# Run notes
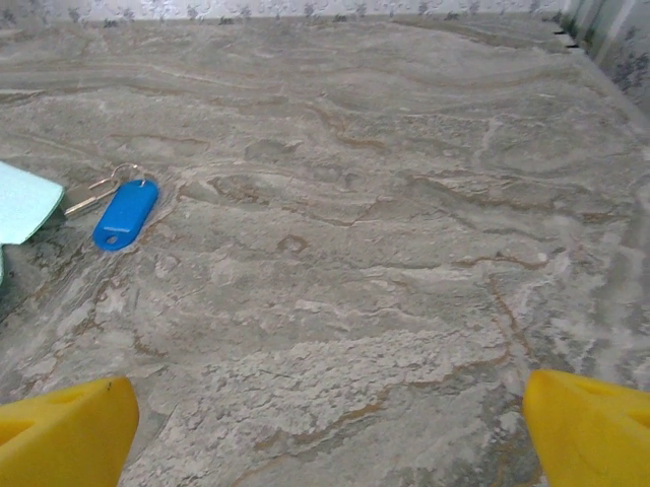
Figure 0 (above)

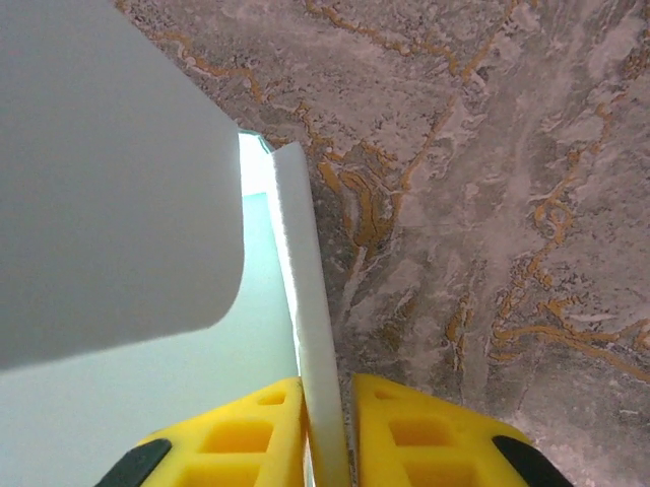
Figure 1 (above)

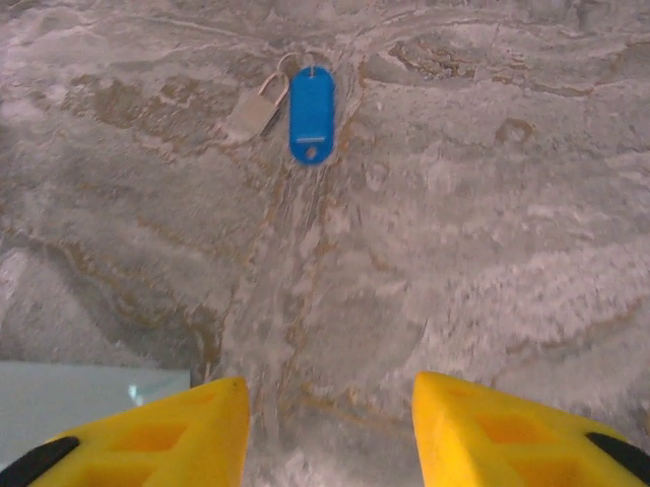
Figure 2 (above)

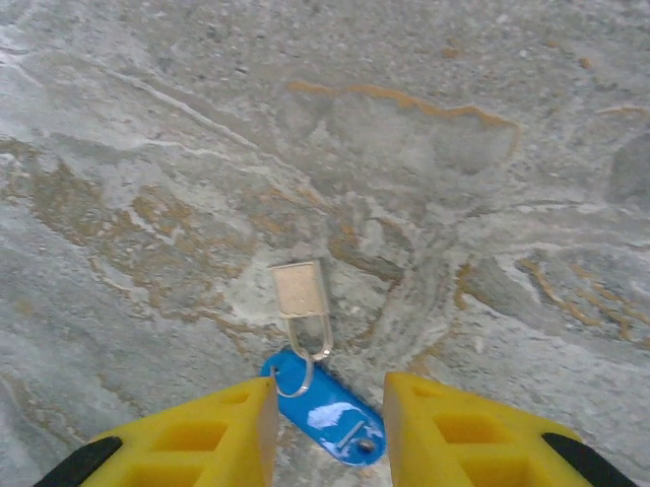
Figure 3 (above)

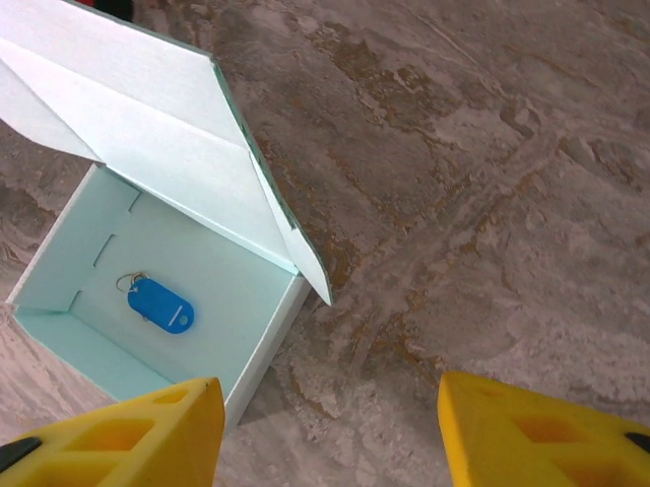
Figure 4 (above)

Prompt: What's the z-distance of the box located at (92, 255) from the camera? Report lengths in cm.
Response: around 27.3 centimeters

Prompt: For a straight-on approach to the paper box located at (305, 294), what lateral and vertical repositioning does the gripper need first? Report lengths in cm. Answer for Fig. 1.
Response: left 0.5 centimeters, up 2.9 centimeters

